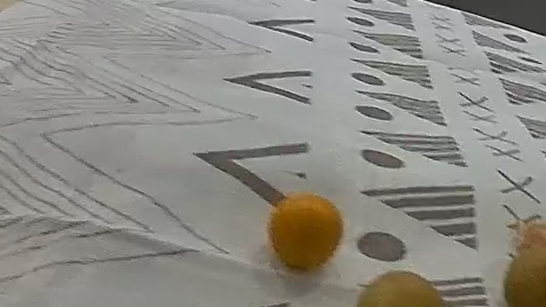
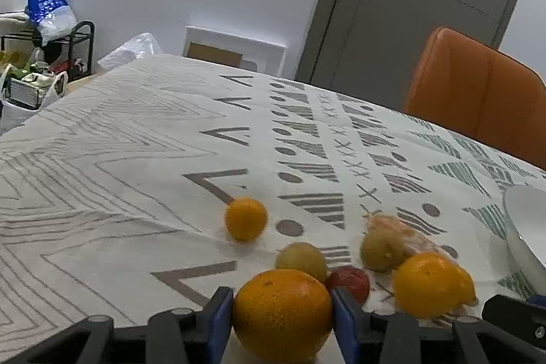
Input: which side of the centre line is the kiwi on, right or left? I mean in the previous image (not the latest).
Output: Right
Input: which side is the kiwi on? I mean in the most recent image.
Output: Right
